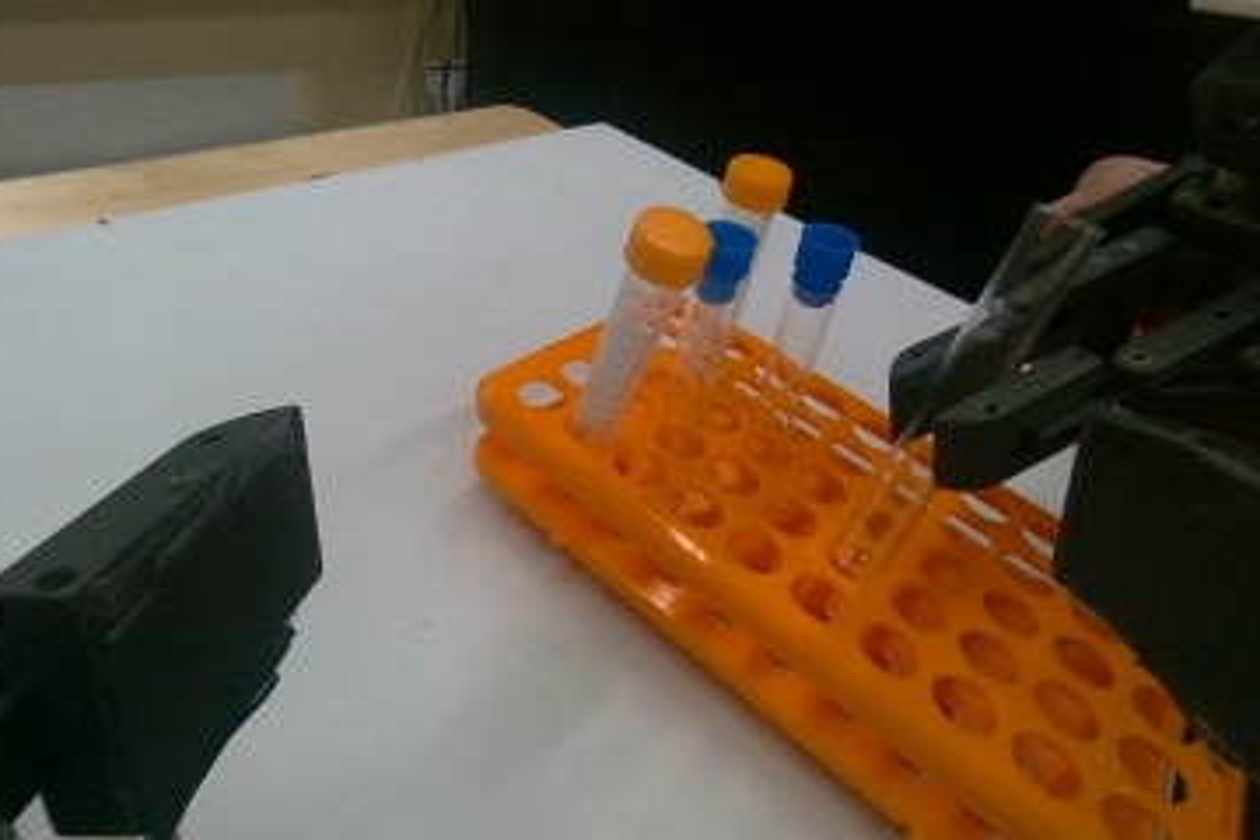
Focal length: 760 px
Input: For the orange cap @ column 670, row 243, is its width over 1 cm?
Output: Yep
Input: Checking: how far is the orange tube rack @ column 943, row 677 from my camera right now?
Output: I'd estimate 20.3 cm.
